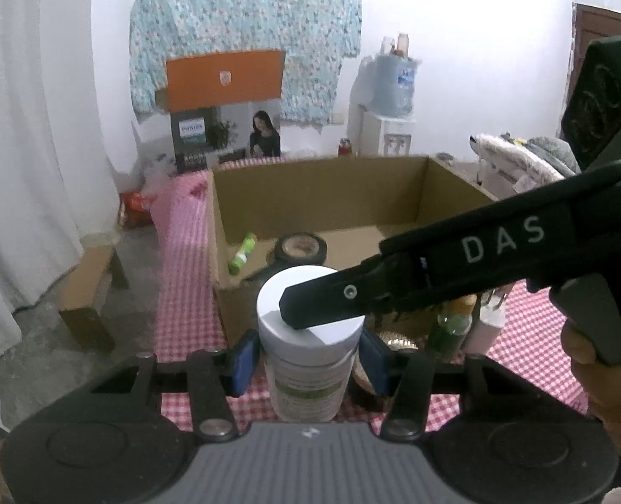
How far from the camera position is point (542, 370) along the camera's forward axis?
0.801 ft

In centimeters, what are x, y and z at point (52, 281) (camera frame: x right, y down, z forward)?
(-107.8, 11.4, 99.1)

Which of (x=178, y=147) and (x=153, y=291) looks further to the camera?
(x=178, y=147)

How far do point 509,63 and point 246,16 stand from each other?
2008 millimetres

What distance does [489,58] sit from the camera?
179.6 cm

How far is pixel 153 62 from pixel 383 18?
1.45 m

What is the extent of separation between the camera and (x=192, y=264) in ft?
1.21

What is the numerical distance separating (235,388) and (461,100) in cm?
250.8

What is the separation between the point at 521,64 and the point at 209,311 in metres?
2.90

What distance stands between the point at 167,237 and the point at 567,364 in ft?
1.80

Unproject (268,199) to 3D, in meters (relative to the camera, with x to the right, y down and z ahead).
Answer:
(-0.054, -0.068, 0.401)

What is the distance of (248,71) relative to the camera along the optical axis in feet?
3.45

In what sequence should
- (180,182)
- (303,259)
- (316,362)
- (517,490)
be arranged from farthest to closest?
(180,182)
(303,259)
(316,362)
(517,490)

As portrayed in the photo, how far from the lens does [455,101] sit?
6.492 ft

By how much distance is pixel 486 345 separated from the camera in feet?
0.82

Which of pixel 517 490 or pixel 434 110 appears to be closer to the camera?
pixel 517 490

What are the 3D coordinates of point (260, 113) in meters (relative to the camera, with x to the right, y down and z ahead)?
(-0.199, -0.559, 1.177)

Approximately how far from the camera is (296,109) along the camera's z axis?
6.047 ft

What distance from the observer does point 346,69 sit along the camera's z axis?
1.75 m

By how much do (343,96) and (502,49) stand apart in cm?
141.3

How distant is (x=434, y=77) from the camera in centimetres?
185.2

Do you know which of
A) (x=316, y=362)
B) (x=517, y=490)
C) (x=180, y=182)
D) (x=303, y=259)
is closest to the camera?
(x=517, y=490)
